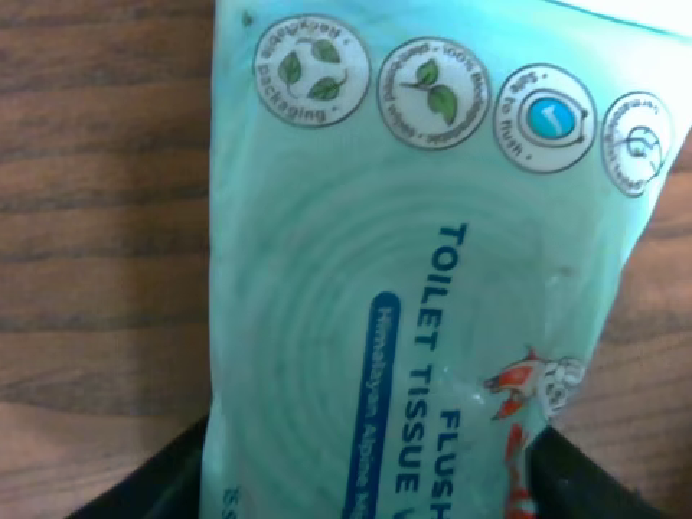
<question>Which one's further back, the spot at x=307, y=371 or the spot at x=61, y=289? Tell me briefly.</question>
<answer>the spot at x=61, y=289</answer>
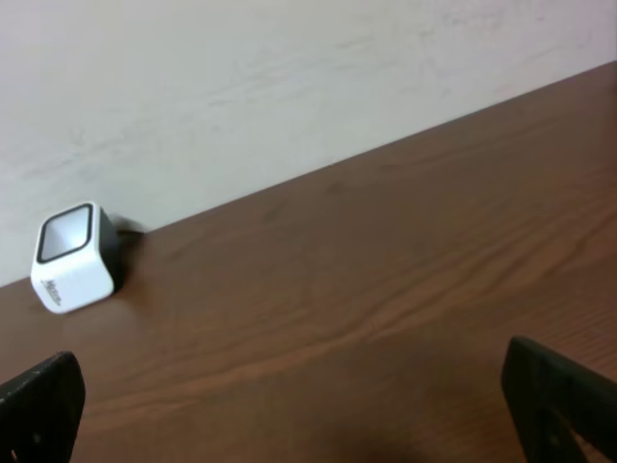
<question>Which one's further back, the spot at x=553, y=181 or the spot at x=264, y=115? Tell me briefly.</question>
<answer>the spot at x=264, y=115</answer>
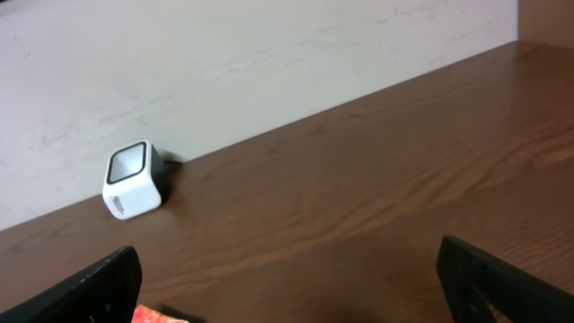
<question>Which one's further back, the spot at x=501, y=134 or the spot at x=102, y=156? Tell me briefly.</question>
<answer>the spot at x=102, y=156</answer>
